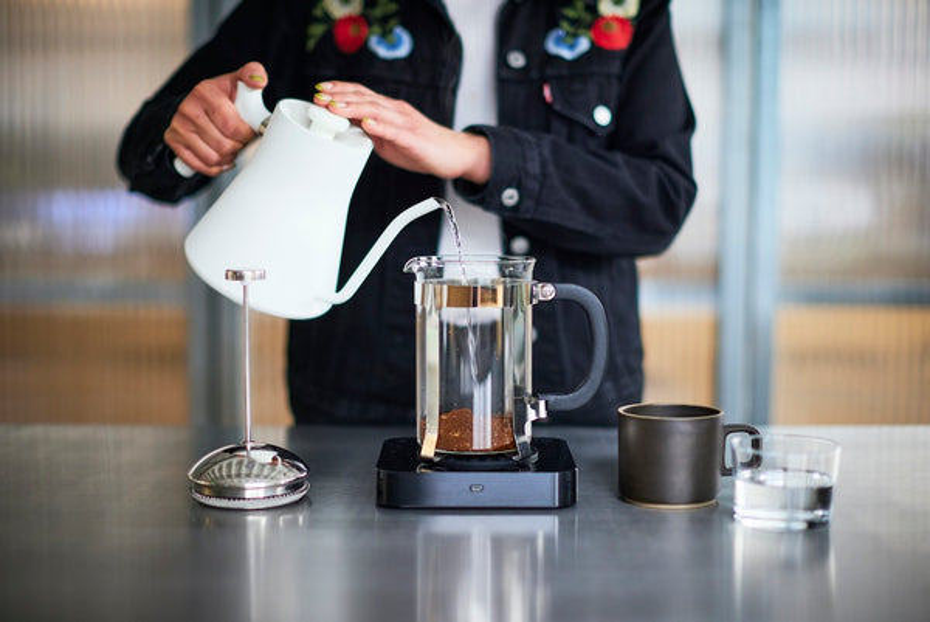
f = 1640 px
The length of the digital kitchen scale is about 0.16 m.
Measured across, the drinking glass comes to 0.08 m.
The estimated width of the white gooseneck kettle is 0.18 m.
The french press measures 0.16 m across.
